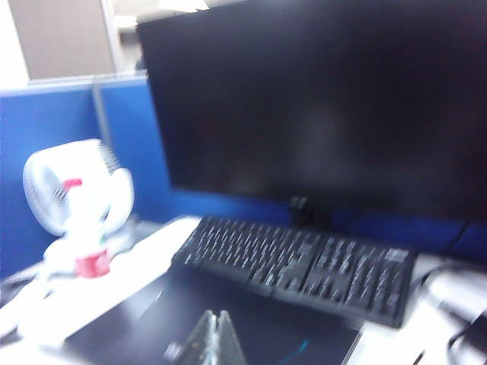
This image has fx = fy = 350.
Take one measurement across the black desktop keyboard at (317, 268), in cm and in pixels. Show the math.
Physical span ≈ 43.2 cm
Edge pixels: (187, 238), (407, 289)
Apparent span = sqrt((407 - 187)^2 + (289 - 238)^2) = 226 px
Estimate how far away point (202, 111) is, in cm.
65.7
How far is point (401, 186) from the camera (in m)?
0.523
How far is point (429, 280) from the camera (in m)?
0.593
